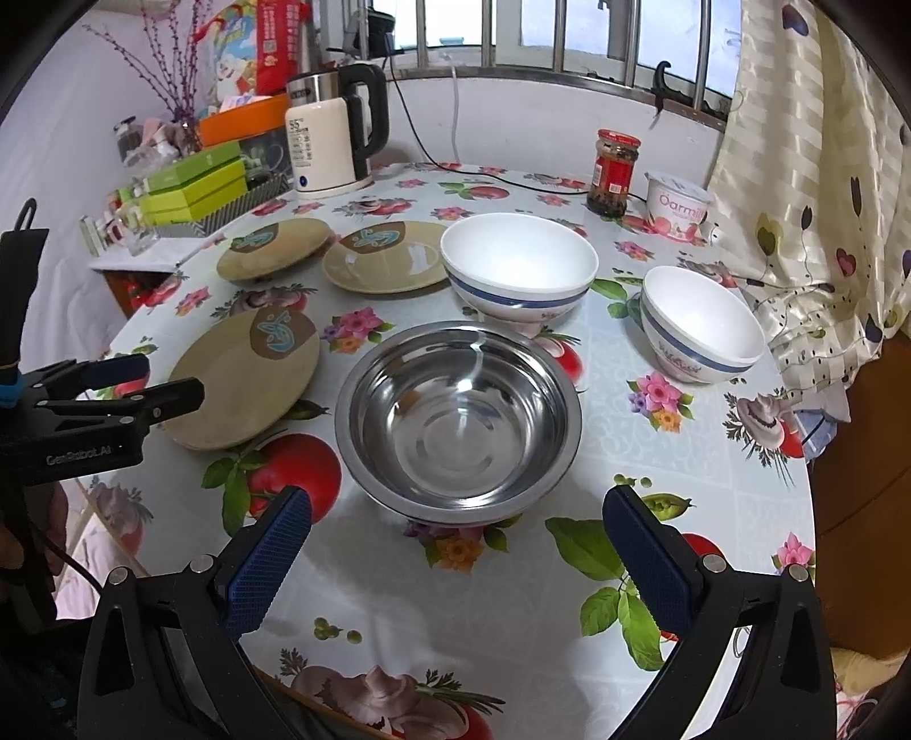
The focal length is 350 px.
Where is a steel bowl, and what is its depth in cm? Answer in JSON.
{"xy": [459, 422], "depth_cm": 21.8}
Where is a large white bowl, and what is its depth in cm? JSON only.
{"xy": [518, 268], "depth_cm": 26.5}
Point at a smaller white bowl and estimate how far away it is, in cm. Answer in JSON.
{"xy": [701, 325], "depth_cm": 24.6}
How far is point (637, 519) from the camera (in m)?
0.084
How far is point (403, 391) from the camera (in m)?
0.218
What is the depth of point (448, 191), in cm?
50.1
